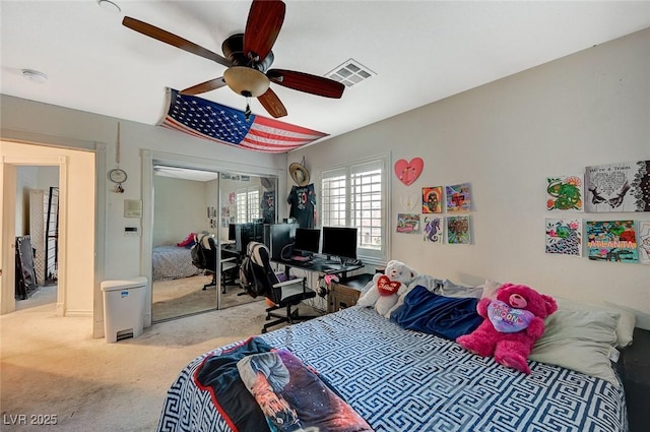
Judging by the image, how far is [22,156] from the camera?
11.3 ft

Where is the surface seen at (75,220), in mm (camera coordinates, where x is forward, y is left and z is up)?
(3477, 3347, -55)

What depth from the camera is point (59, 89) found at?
7.82 feet

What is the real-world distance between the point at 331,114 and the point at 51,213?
5.31 m

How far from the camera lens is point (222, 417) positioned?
96 cm

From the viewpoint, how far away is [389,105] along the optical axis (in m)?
2.69

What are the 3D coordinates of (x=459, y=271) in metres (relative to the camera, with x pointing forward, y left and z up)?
(2.41, -1.25, -0.52)

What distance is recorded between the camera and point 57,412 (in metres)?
1.77

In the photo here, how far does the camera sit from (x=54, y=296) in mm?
4125

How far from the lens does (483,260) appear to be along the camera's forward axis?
2258 mm

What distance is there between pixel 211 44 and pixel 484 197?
2443 mm

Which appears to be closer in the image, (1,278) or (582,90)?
(582,90)

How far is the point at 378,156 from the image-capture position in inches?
123

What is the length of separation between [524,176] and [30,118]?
15.0 feet

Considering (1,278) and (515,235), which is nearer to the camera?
(515,235)

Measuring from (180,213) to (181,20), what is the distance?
8.50ft

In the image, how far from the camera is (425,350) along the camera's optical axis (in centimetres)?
153

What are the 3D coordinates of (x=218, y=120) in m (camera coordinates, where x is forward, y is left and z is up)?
(2.85, 1.17, 1.05)

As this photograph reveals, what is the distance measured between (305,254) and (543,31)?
339 centimetres

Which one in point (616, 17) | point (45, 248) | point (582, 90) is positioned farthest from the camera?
point (45, 248)

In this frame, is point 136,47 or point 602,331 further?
point 136,47

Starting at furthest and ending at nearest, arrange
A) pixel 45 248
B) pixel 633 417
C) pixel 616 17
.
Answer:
pixel 45 248, pixel 616 17, pixel 633 417

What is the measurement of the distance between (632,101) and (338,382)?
2426mm
